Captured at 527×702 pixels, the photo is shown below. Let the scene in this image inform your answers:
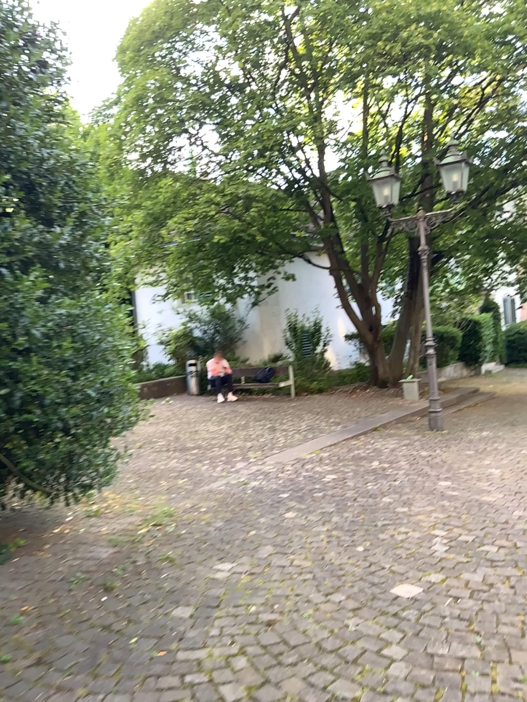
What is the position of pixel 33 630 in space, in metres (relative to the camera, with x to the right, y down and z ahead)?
(-1.07, 1.34, 2.74)

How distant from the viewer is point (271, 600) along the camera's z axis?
292 cm

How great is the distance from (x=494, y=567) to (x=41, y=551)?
2.74 metres

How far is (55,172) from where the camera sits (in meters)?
3.37

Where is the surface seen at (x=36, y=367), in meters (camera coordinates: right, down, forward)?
(-1.23, 0.13, 3.19)

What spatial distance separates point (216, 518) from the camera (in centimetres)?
443

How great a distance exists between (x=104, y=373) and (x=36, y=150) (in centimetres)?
134

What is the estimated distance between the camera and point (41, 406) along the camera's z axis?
11.3 feet

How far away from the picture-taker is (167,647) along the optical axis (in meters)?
2.52

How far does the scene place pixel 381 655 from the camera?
7.75 feet

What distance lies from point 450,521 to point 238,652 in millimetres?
2084

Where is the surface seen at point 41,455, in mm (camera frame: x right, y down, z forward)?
(-1273, 645, 3387)

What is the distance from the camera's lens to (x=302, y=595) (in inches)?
117

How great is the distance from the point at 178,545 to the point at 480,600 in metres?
1.88

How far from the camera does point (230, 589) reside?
10.1 ft

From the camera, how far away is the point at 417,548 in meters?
3.52
